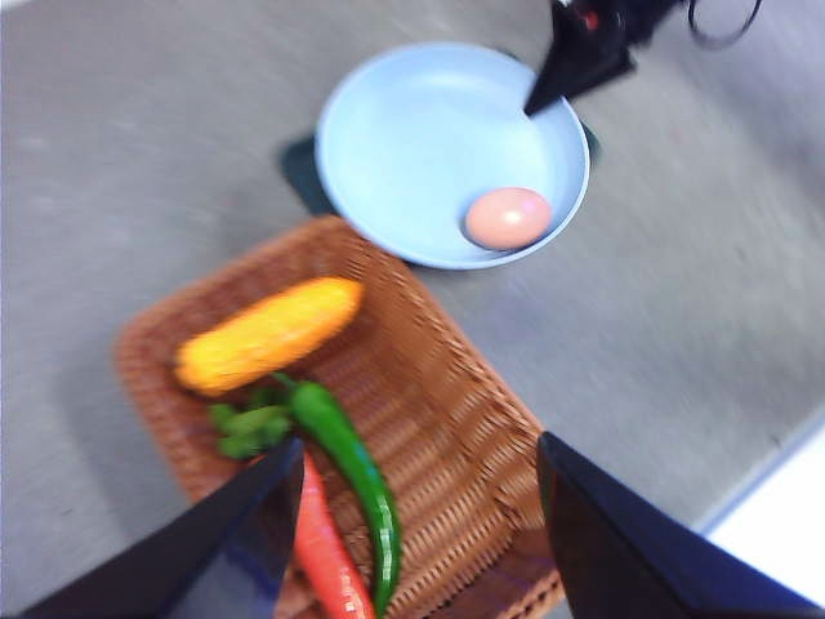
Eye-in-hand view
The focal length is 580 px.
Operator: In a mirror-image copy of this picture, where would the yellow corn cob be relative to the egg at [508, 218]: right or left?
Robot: right
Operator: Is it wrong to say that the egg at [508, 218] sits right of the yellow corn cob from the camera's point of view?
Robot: no
